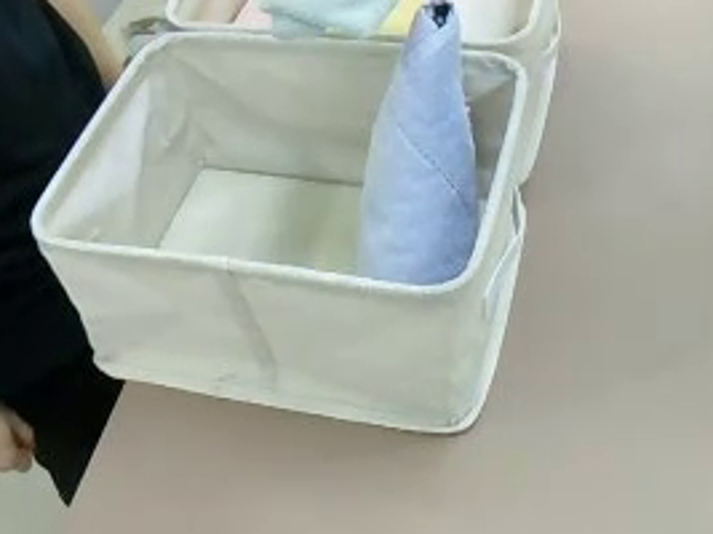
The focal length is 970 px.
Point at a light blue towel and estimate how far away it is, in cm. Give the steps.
Position in the image: (420, 172)
Opposite edges: (371, 140), (472, 146)
Size in pixels = sqrt((472 - 371)**2 + (146 - 140)**2) = 101 px
Physical size ~ 6.4 cm
Depth = focal length * physical size / size in pixels = 970 * 6.4 / 101 = 61.5 cm
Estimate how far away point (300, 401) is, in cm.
63.6
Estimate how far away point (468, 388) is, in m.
0.600
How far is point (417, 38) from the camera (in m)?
0.559
